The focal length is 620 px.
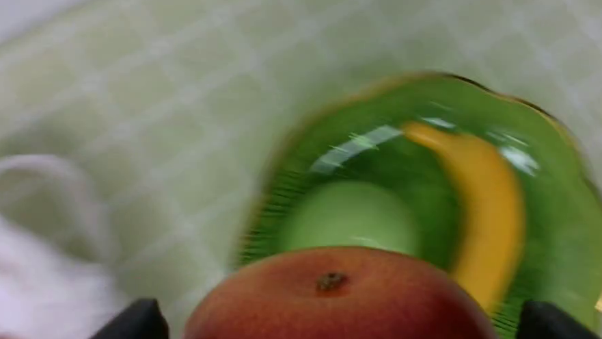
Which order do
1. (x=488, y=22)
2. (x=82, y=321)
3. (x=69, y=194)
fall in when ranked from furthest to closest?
(x=488, y=22)
(x=69, y=194)
(x=82, y=321)

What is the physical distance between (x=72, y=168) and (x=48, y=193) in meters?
0.02

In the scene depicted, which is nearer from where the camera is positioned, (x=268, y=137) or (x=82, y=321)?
(x=82, y=321)

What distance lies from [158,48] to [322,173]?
14.3cm

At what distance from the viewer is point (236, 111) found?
0.42 meters

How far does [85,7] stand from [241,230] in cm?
18.4

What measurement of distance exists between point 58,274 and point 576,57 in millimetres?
408

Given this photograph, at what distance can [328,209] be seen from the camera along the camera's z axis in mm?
353

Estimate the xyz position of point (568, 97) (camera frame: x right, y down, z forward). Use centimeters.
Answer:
(20.8, -5.6, 47.4)

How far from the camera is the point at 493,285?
39.8 centimetres

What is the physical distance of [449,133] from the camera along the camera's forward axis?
41.5cm

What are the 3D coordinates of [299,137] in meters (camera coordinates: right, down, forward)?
(-0.001, -0.020, 0.388)

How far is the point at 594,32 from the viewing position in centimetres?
49.6

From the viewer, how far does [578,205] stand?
406 mm

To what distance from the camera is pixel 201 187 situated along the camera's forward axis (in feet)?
1.32

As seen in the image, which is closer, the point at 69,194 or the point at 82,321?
the point at 82,321

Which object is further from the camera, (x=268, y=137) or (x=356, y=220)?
(x=268, y=137)

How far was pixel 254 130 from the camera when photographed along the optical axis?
16.45 inches

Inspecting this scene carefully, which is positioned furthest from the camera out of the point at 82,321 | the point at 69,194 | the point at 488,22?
the point at 488,22

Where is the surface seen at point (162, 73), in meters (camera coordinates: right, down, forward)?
(-0.092, -0.064, 0.421)

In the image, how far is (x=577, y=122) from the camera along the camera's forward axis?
46.9cm

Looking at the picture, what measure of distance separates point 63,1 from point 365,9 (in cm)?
20.9

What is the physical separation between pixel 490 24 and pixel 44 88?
0.33 m
